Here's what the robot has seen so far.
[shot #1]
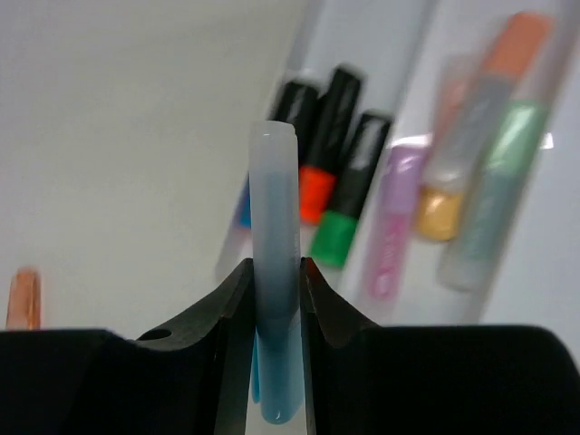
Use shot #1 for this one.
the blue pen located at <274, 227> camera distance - 13 cm
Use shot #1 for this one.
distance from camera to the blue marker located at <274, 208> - 13 cm
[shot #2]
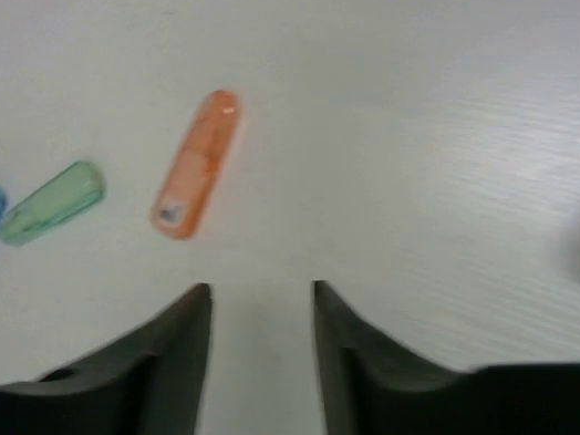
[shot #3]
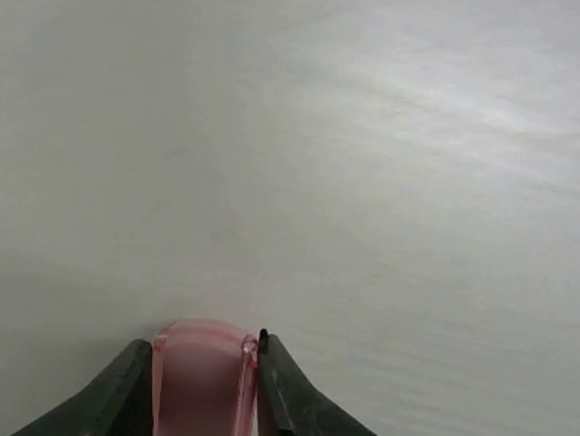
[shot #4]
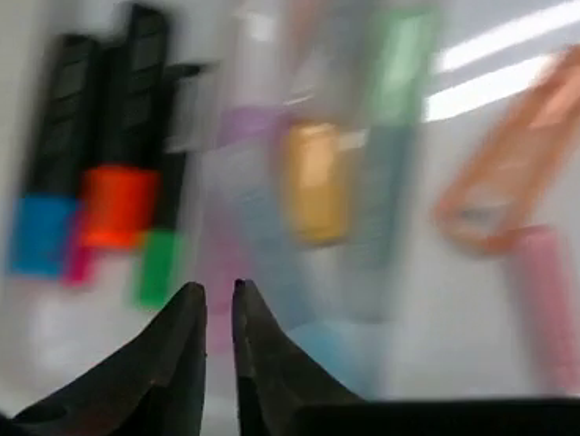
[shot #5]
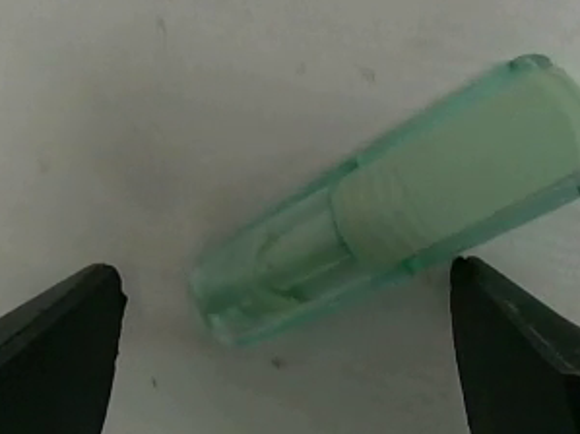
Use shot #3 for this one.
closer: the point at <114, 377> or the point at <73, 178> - the point at <114, 377>
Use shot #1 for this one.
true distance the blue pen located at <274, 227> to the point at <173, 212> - 17 cm
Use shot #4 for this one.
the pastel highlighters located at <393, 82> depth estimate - 24 cm
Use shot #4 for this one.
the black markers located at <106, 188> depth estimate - 25 cm
